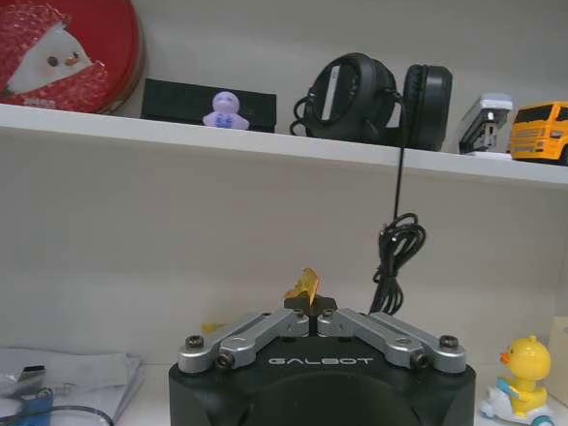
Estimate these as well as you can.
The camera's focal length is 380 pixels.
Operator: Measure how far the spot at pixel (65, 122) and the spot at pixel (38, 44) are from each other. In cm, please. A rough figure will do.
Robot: Approximately 21 cm.
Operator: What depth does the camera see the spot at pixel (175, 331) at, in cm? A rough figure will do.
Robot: It's about 59 cm away.
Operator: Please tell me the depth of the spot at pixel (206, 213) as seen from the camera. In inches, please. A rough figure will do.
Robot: Looks like 23 in.
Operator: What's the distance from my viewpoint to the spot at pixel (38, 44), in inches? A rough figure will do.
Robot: 18 in, roughly.
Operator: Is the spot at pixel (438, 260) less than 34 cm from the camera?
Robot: no
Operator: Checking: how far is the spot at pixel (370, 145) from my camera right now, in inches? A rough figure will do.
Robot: Roughly 14 in from the viewpoint.
